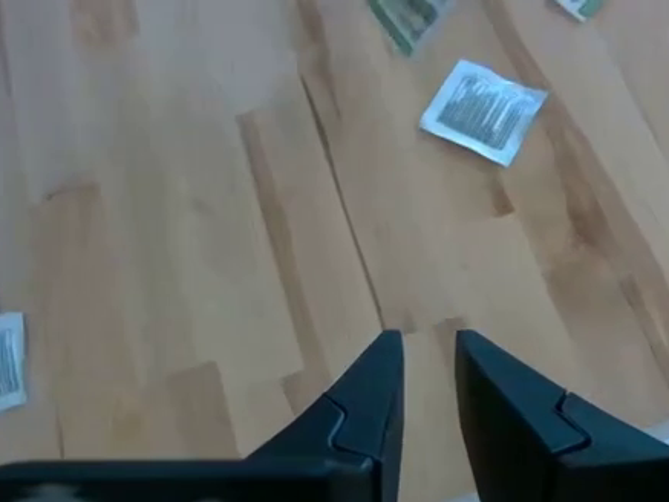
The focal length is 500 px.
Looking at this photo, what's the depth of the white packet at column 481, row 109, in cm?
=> 28.4 cm
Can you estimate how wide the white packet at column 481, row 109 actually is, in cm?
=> 5.5 cm
